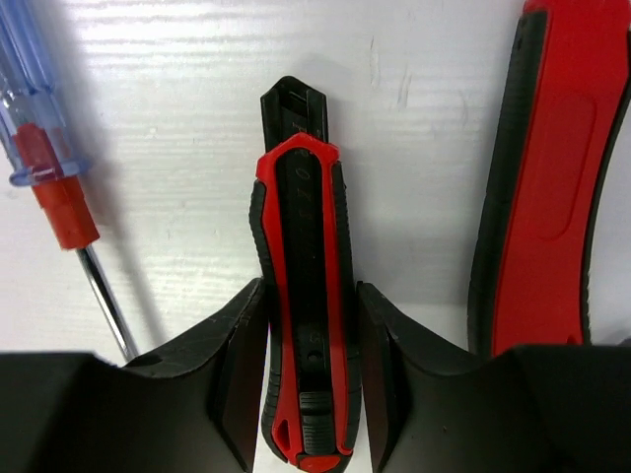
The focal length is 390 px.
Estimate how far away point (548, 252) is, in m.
0.121
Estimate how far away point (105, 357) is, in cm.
17.0
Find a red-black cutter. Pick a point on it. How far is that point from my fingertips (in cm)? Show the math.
Where the fingertips would meet: pixel (312, 289), depth ≈ 14.9 cm
Red-black cutter: pixel (299, 217), depth ≈ 12.9 cm
Ahead = object depth − fingertip depth = 12.9 − 14.9 = -2.0 cm
Right of the fingertips ≈ -0.4 cm
Down from the fingertips ≈ -2.7 cm
Straight-line distance = √(ahead² + right² + down²) = √((-2.0)² + (-0.4)² + (-2.7)²) = 3.4 cm
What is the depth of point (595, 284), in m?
0.144
